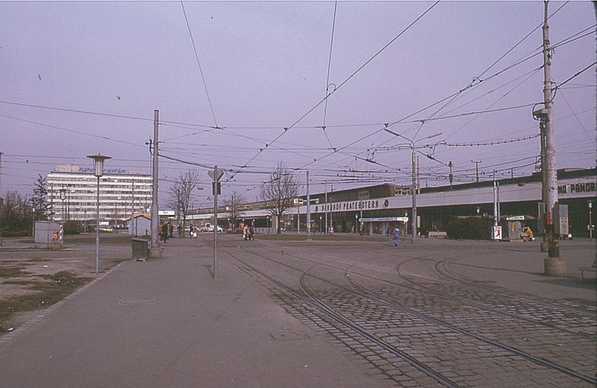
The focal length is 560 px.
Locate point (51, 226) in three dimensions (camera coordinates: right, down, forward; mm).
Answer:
(-17446, 2296, 39344)

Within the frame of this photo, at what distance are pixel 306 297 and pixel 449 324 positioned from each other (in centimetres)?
473

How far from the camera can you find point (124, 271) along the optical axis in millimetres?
20922

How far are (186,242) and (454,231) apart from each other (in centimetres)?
3023

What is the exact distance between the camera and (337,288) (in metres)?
15.8

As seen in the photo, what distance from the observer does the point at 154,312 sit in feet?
37.5

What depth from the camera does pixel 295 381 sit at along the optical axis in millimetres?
6301

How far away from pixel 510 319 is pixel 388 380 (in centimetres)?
494

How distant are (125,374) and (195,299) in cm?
682

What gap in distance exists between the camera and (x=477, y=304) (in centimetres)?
1227

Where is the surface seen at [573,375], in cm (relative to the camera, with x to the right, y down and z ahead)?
(317, 209, 641)

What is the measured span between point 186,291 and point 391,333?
24.7 ft

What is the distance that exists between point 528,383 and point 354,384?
75.5 inches

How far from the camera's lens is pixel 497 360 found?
7.16 metres

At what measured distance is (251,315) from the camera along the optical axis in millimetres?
10984

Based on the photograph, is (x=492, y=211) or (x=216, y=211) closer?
(x=216, y=211)

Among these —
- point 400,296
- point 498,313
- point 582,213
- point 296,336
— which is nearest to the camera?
point 296,336

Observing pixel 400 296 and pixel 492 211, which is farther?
pixel 492 211

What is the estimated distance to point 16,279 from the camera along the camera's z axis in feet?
56.9

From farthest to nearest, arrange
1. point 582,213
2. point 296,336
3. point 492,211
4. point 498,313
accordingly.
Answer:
1. point 492,211
2. point 582,213
3. point 498,313
4. point 296,336

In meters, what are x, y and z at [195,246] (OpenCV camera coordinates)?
(-8.01, 4.08, 43.12)

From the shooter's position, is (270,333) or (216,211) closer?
(270,333)

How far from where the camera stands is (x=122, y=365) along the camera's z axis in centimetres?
708
